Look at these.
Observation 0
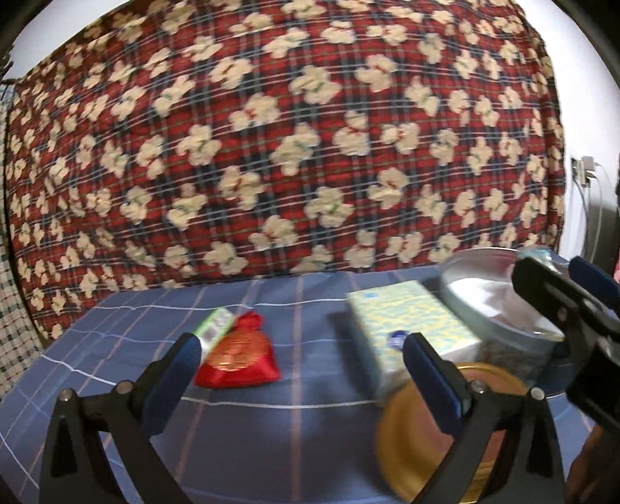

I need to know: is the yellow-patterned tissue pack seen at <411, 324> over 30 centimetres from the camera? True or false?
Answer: False.
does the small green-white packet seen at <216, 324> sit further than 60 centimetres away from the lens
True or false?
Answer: False.
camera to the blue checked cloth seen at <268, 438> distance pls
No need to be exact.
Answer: 15 centimetres.
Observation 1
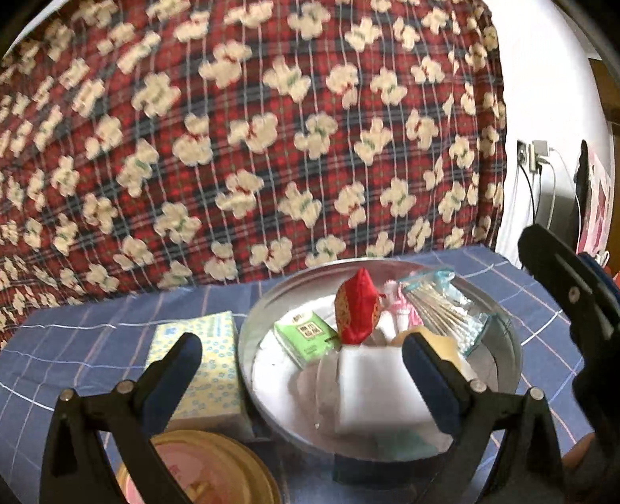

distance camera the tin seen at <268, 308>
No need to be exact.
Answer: 26 centimetres.
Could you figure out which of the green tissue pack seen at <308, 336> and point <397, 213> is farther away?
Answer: Point <397, 213>.
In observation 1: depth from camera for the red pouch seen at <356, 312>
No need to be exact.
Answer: 21 centimetres.
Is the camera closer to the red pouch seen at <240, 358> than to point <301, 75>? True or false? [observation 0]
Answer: True.
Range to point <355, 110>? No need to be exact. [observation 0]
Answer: 34 centimetres.
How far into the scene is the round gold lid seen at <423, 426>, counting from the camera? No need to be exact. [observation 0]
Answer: 10 centimetres.
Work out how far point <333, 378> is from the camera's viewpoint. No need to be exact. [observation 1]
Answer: 16 centimetres.
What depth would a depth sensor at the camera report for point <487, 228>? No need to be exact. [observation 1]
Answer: 48 centimetres.
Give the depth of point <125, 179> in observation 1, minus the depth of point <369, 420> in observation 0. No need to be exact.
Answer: 12 centimetres.
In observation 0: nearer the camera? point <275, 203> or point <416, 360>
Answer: Point <416, 360>.
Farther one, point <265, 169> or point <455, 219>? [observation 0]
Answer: Point <455, 219>.
